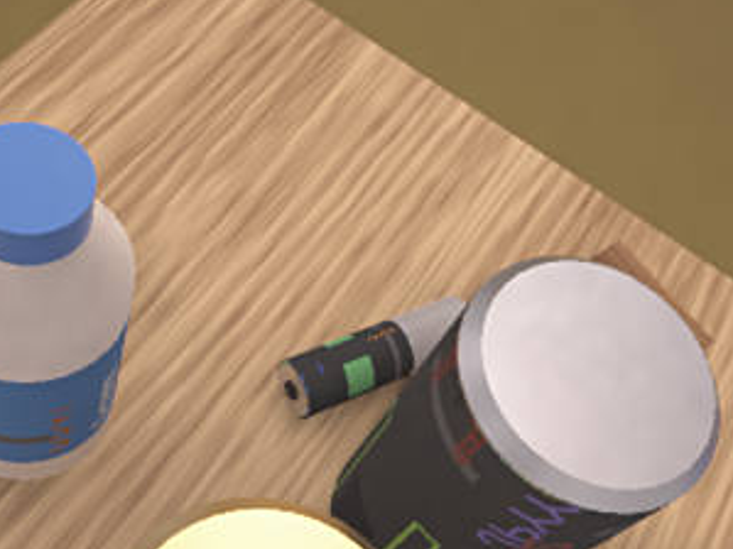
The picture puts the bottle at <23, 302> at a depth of 22.8cm.
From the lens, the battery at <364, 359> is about 33.7cm away.
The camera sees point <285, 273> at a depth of 37.0cm.
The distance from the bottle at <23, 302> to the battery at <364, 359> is 13.5cm.
